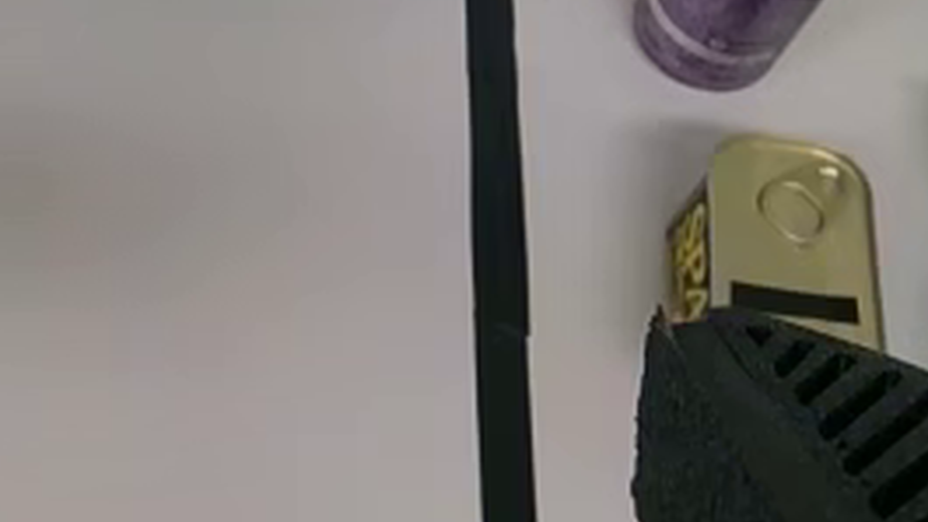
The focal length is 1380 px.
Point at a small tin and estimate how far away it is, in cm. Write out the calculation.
Location: (775, 232)
Endpoints: (675, 222), (872, 250)
Size in the image = sqrt((872 - 675)**2 + (250 - 222)**2) = 199 px
True size ~ 6.3 cm
Depth = focal length * true size / size in the image = 1380 * 6.3 / 199 = 43.7 cm
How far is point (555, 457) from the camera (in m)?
0.46
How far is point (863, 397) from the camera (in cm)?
9.8
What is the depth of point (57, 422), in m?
0.45
